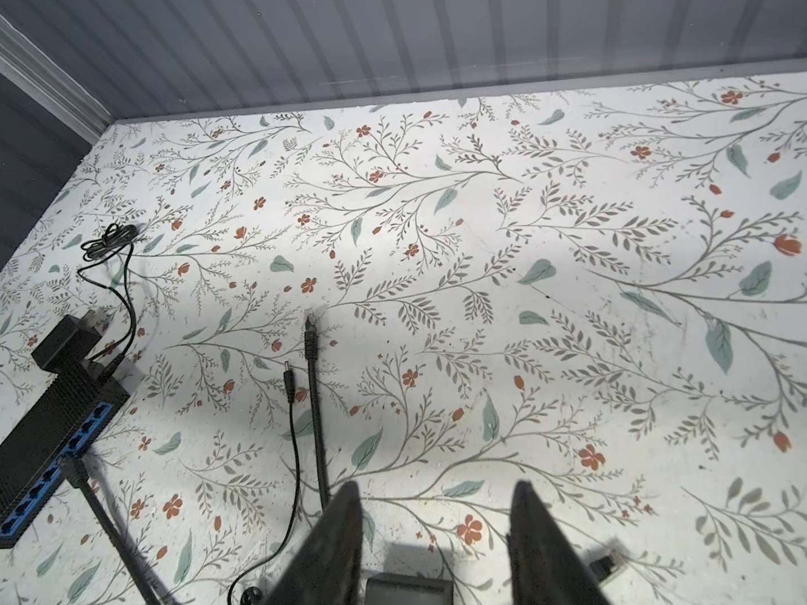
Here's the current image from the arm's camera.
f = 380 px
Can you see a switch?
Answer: Yep
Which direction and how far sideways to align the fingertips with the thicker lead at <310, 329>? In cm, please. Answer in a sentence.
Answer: Centering the tool tip on the thicker lead at <310, 329> calls for a sideways translation of 11 cm to the left.
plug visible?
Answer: Yep
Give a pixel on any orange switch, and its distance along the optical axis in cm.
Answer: I can't spot any orange switch.
